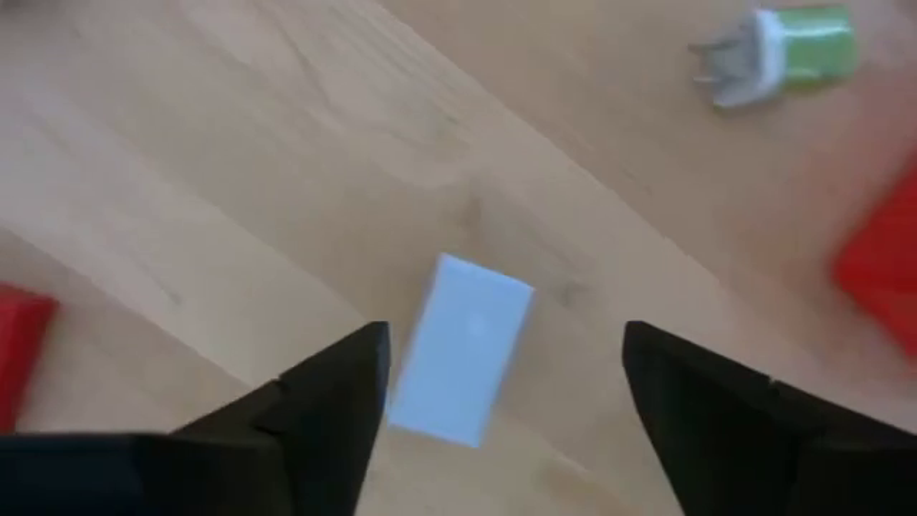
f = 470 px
**Is the red block seen at (26,308) found on the right side of the jaws from the camera's view? Yes or no?**
no

**How much more must the gripper move forward for its fingers to be level with the red block seen at (26,308) (millimetres)?**
40 millimetres

